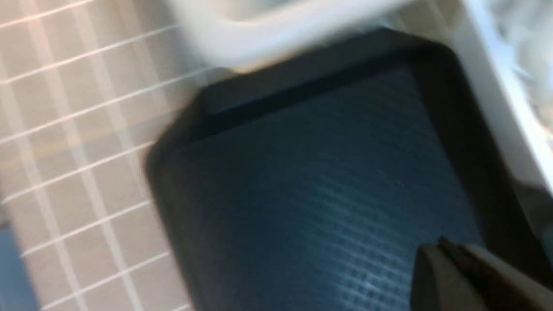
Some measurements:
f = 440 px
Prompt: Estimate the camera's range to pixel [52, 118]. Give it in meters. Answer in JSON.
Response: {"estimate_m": 0.390}

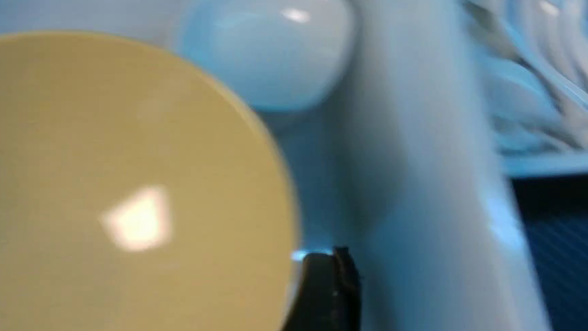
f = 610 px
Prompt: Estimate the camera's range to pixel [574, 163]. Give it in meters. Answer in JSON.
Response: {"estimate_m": 0.461}

